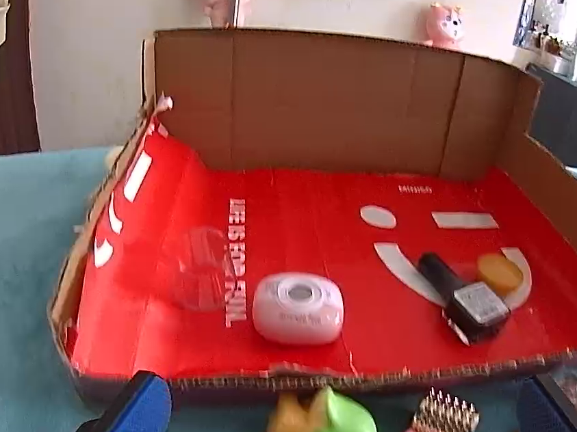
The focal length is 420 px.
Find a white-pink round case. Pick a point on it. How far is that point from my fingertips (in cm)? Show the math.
Where the fingertips would meet: pixel (339, 366), depth ≈ 13.1 cm
White-pink round case: pixel (298, 308), depth ≈ 22.7 cm
Ahead = object depth − fingertip depth = 22.7 − 13.1 = 9.6 cm
Right of the fingertips ≈ -2.2 cm
Down from the fingertips ≈ -0.7 cm
Total distance = √(ahead² + right² + down²) = √(9.6² + (-2.2)² + (-0.7)²) = 9.9 cm
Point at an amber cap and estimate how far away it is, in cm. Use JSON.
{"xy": [502, 272], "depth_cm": 29.5}
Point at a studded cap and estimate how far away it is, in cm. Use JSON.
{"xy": [445, 419], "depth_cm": 19.1}
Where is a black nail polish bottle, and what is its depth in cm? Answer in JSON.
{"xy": [465, 296], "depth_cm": 26.3}
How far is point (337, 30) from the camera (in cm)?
126.4
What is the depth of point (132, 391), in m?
0.09
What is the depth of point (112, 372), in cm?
17.9
